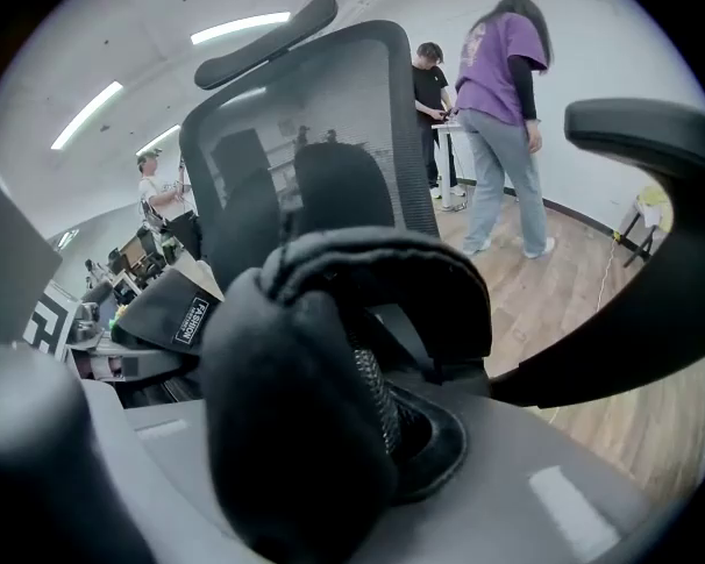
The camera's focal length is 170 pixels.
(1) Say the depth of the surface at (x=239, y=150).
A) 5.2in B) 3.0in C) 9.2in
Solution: C
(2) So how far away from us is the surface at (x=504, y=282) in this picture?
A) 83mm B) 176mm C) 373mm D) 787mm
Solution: D
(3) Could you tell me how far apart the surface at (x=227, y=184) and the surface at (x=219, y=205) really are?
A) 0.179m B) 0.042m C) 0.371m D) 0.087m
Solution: B
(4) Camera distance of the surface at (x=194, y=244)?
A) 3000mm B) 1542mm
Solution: B
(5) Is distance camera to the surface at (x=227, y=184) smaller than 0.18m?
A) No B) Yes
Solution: A
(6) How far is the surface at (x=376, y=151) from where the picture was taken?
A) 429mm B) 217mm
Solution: B
